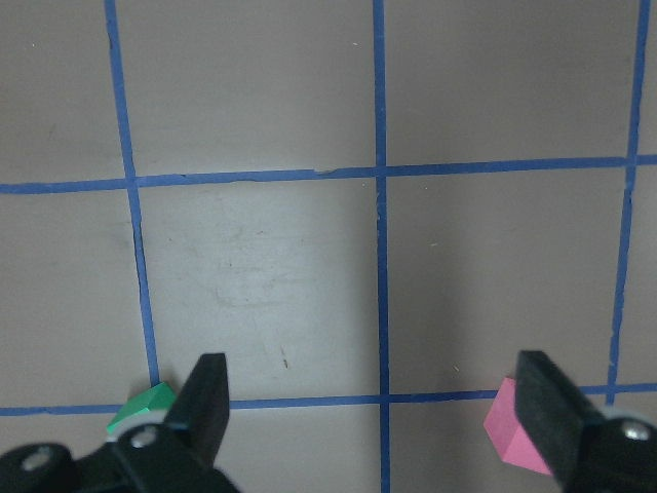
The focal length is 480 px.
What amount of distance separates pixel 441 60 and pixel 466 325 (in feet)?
0.840

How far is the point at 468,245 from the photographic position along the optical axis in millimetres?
469

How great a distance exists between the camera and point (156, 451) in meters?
0.095

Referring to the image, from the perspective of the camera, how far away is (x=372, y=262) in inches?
18.59

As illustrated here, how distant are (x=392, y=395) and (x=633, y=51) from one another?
400 millimetres

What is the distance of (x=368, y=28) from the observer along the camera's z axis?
1.404ft

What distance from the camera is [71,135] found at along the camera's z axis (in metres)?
0.445

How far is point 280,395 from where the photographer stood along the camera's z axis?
50.1 centimetres

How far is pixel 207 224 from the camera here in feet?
1.519

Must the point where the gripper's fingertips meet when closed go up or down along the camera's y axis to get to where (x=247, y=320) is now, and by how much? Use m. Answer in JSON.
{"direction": "down", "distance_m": 0.038}

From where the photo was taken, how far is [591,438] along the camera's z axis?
10.3cm

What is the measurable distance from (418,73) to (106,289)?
364mm

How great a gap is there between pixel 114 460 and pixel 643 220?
0.509 meters

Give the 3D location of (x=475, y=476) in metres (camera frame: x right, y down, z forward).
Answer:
(0.151, 0.251, 0.521)

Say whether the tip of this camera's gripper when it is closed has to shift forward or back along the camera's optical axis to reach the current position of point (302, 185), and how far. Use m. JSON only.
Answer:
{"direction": "forward", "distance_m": 0.297}

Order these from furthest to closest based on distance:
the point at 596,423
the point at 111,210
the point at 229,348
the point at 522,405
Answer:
the point at 229,348 → the point at 111,210 → the point at 522,405 → the point at 596,423

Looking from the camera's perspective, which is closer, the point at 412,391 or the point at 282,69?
the point at 282,69

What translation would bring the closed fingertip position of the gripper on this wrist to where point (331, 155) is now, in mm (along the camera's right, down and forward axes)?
(-17, -122, 291)

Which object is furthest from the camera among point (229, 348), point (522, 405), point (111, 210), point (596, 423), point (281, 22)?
point (229, 348)

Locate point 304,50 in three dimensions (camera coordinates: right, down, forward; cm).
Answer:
(-2.9, -17.4, 43.1)

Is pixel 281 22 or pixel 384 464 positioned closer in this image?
pixel 281 22

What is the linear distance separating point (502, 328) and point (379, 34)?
0.307m

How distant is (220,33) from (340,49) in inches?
4.25

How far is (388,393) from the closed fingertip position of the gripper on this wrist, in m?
0.364

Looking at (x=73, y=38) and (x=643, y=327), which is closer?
(x=73, y=38)

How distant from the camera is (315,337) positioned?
488 millimetres

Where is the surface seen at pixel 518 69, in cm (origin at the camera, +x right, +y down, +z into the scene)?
(16.6, -16.0, 43.6)
